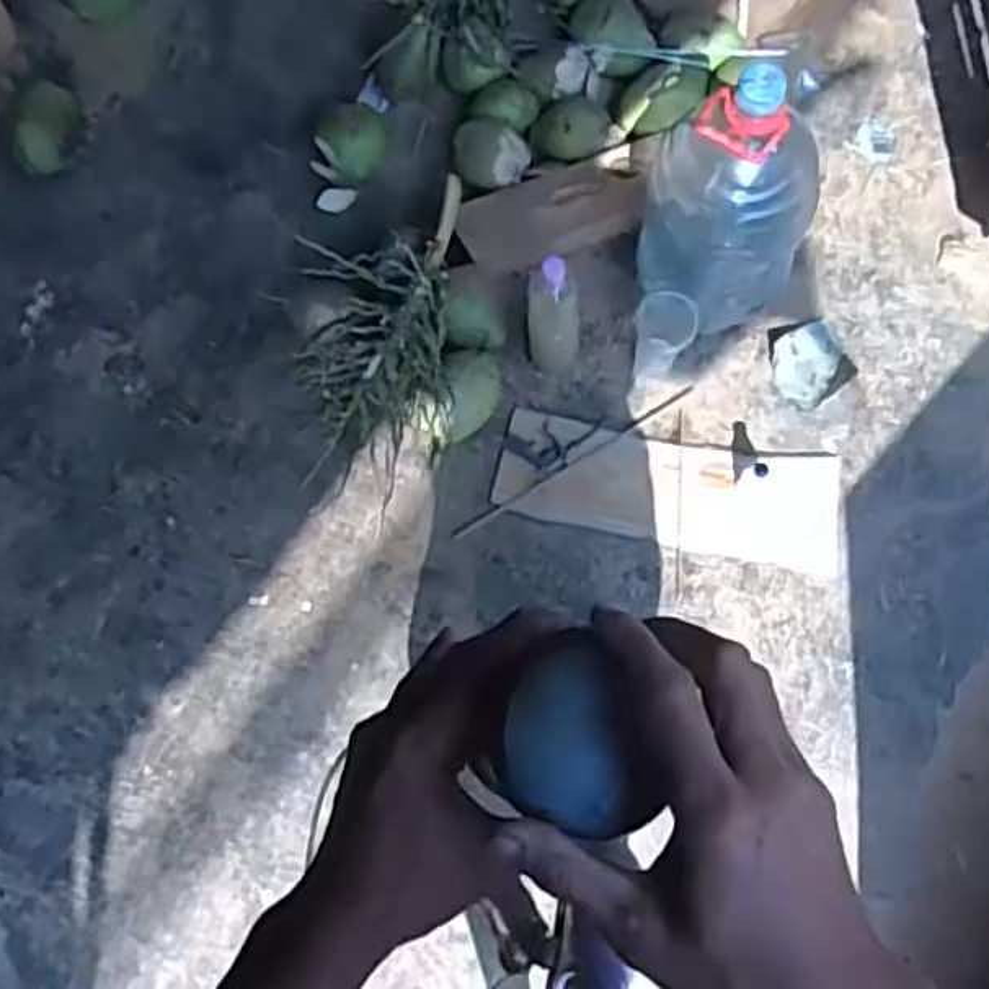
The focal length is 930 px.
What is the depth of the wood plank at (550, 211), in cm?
153.8
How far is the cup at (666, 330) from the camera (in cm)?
143.9
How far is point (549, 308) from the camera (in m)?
1.34
